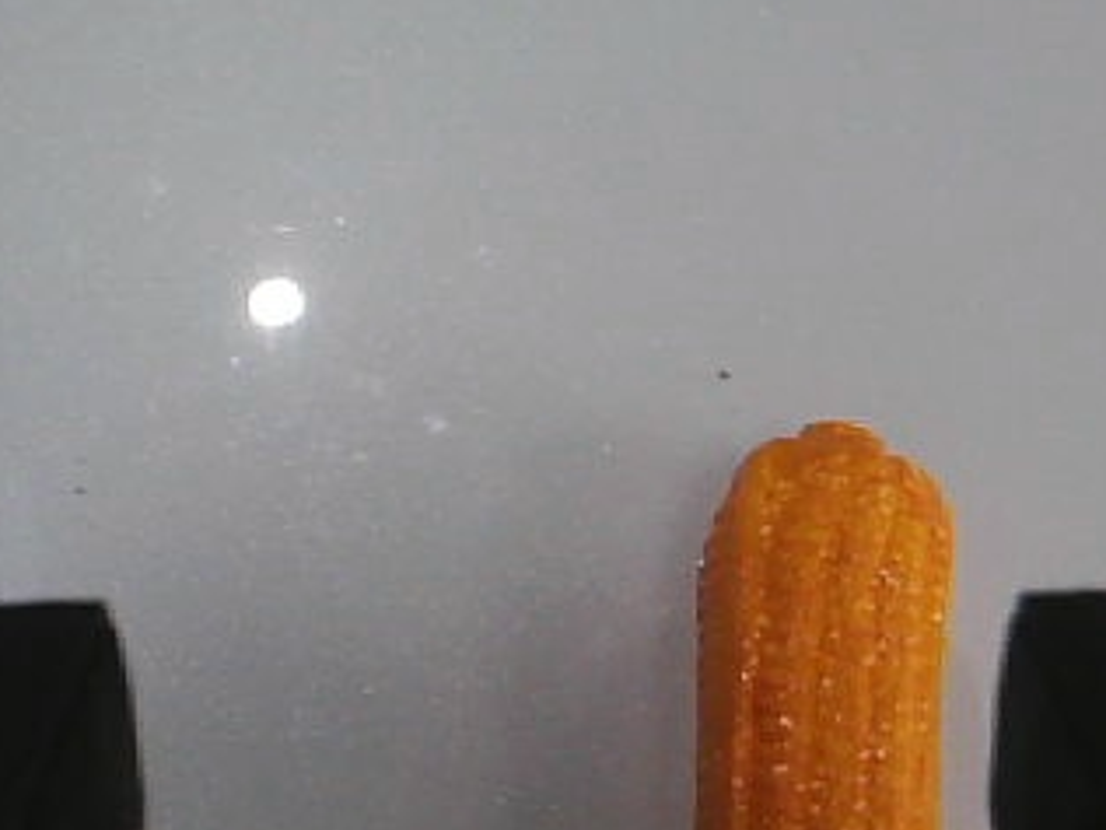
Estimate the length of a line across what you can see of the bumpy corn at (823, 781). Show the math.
Physical size ≈ 4.1 cm
Edges: (698, 779), (940, 783)
Apparent size = √((940 - 698)² + (783 - 779)²) = 242 px
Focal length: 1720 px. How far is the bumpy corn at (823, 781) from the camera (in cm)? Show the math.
Distance = focal length × physical size / apparent size = 1720 × 4.1 / 242 = 29.1 cm
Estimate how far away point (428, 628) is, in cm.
35.2
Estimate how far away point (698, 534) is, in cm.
36.2
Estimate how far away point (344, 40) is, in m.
0.435
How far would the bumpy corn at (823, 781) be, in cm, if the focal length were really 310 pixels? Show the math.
Distance = focal length × physical size / apparent size = 310 × 4.1 / 242 = 5.3 cm
